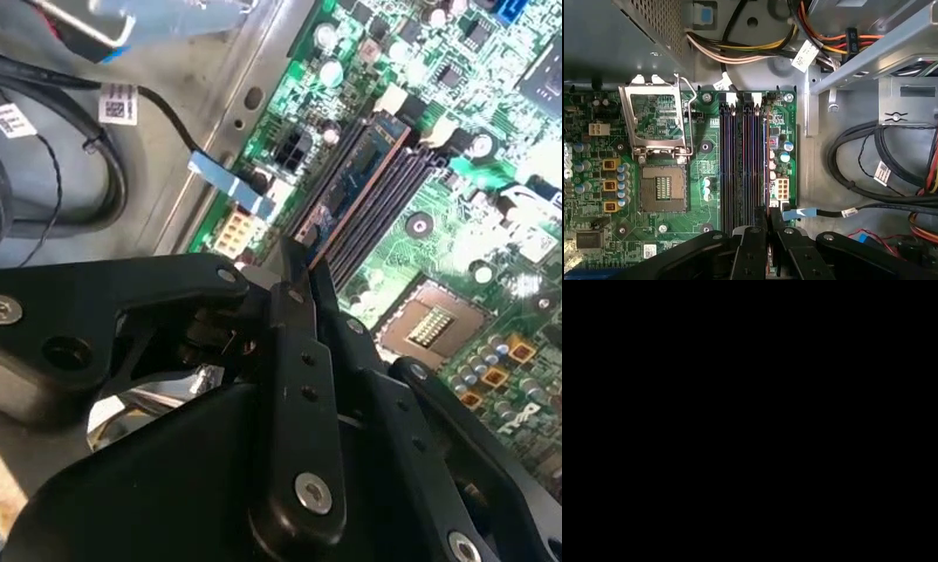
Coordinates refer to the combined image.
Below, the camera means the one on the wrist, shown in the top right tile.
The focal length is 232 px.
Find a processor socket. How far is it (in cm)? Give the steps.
Pixel: (664, 186)
Opposite edges: (640, 188), (685, 188)
Span in the image = 685 − 640 = 45 px
True span ≈ 4.0 cm
Depth = focal length × true span / span in the image = 232 × 4.0 / 45 = 20.6 cm
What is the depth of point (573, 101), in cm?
19.9
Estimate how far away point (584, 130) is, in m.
0.200
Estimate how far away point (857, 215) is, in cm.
22.5
